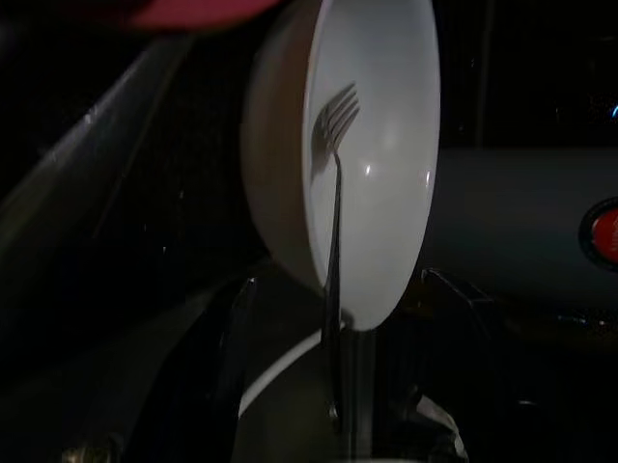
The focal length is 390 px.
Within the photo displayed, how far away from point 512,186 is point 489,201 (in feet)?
0.062

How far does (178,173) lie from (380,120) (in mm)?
135

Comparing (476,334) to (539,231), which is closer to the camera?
(476,334)

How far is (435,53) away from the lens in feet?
0.694

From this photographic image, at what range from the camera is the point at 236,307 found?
0.093m

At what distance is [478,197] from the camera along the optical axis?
283 mm

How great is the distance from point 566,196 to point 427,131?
4.47 inches

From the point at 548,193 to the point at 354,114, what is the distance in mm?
153

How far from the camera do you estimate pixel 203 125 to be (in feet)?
0.473

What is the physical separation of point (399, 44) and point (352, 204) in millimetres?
88

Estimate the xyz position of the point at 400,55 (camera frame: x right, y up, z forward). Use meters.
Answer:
(0.048, 0.090, 0.209)

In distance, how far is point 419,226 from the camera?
24.2cm

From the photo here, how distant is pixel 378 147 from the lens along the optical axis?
9.30 inches

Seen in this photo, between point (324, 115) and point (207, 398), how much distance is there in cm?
16.7

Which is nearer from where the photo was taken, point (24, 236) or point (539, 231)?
point (24, 236)

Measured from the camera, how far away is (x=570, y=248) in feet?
0.865

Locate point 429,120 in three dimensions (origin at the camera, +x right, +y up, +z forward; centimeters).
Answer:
(7.1, 6.2, 23.3)

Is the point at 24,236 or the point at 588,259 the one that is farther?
the point at 588,259

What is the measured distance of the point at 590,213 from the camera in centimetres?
25.5

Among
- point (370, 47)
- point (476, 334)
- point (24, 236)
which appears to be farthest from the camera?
point (370, 47)

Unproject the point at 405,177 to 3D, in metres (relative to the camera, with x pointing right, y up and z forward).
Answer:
(0.058, 0.029, 0.241)

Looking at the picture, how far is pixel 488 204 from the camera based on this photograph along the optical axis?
281 millimetres

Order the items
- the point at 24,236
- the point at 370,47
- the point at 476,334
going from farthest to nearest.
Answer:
the point at 370,47
the point at 24,236
the point at 476,334
